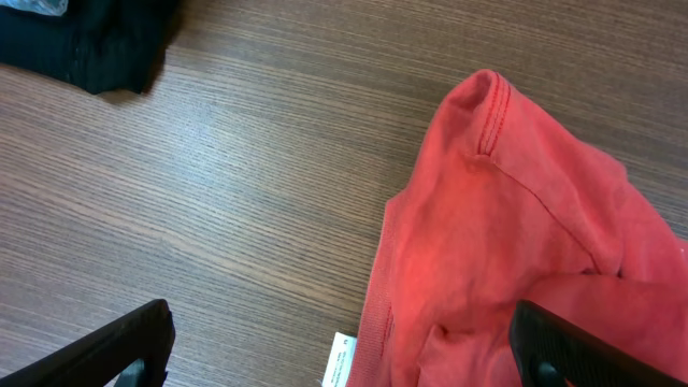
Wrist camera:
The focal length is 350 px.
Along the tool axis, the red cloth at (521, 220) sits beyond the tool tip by 4 in.
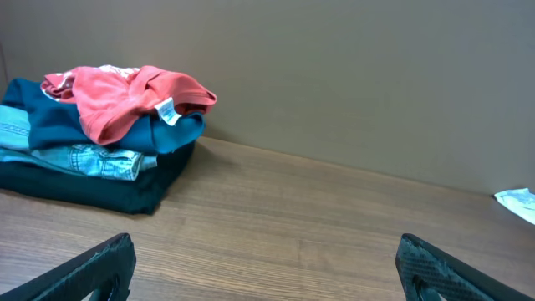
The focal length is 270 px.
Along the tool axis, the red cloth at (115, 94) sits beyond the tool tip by 13 in.
